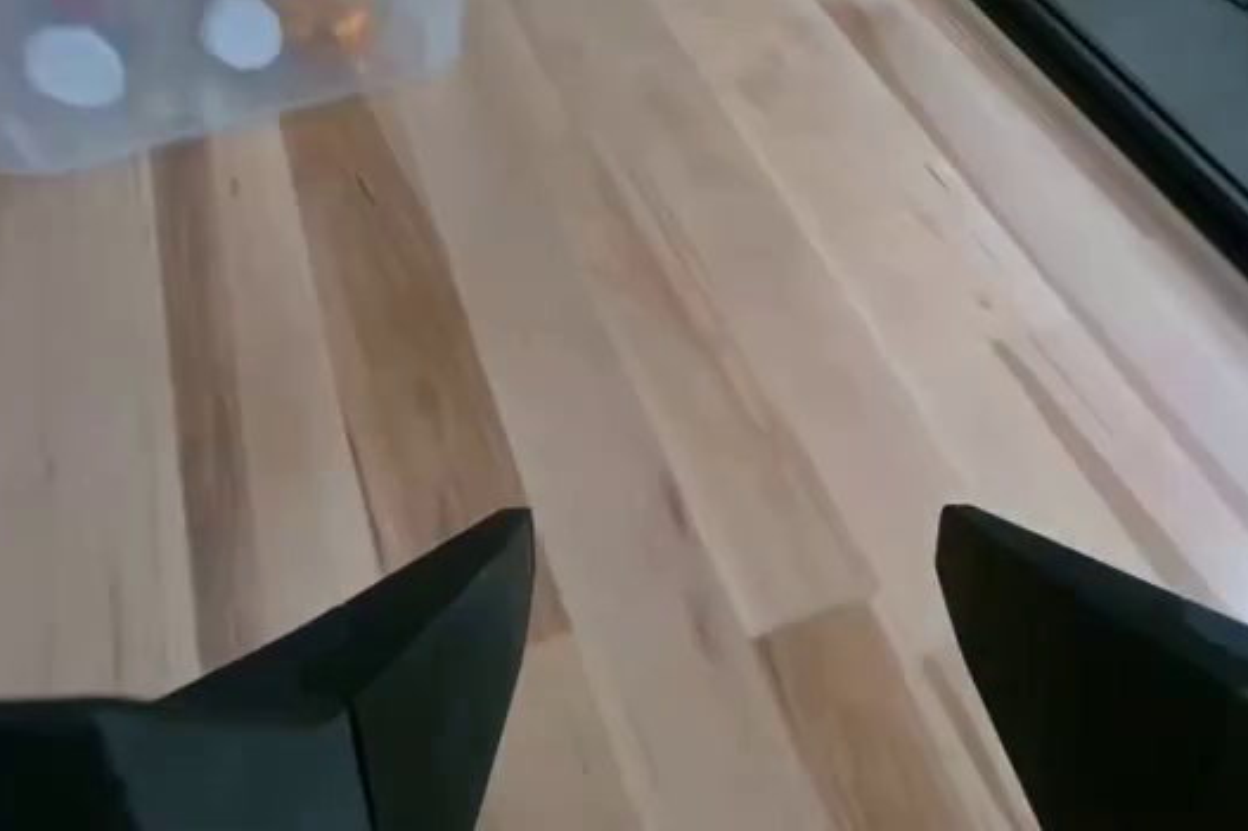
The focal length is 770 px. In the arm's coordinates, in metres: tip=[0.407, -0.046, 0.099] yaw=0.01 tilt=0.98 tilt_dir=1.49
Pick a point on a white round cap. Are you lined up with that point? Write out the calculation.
White round cap: at (76, 74)
Going straight down, the gripper lands at: (660, 716)
Gap right in the image ~ -0.191 m
Gap up in the image ~ 0.173 m
Image right, in the arm's axes = (cos(yaw), sin(yaw)) = (cos(0.01), sin(0.01)) = (1.000, 0.010)
Image up, in the arm's axes = (-sin(yaw), cos(yaw)) = (-0.010, 1.000)
Move = gap right * image right + gap up * image up = -0.191 * (1.000, 0.010) + 0.173 * (-0.010, 1.000) = (-0.193, 0.171) m
Target = tip + move = (0.407, -0.046) + (-0.193, 0.171) = (0.214, 0.125) m
Length of the move = sqrt((-0.193)**2 + 0.171**2) = 0.258 m
Lined up (within 0.02 m)? 0.258 >= 0.02, so no
